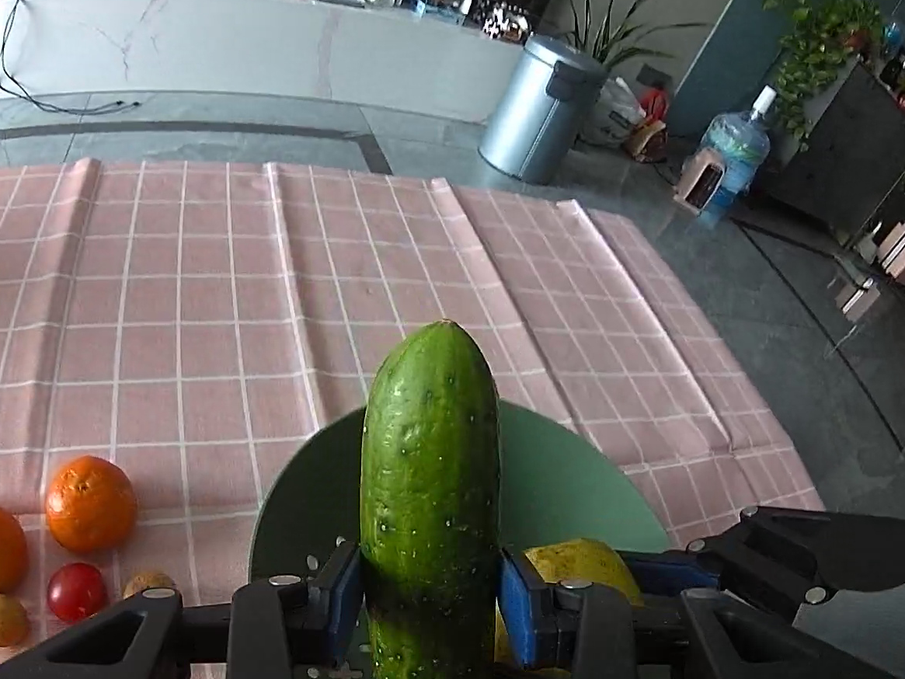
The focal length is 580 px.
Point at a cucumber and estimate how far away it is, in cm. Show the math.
Pixel: (430, 471)
Edges: (361, 519), (497, 519)
Apparent span = 497 - 361 = 136 px
Physical span: about 3.0 cm
Depth = focal length * physical span / apparent span = 580 * 3.0 / 136 = 12.8 cm
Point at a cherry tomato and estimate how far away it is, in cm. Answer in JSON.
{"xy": [76, 586], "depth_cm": 20.5}
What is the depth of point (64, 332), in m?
0.30
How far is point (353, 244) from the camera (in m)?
0.44
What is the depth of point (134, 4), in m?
1.02
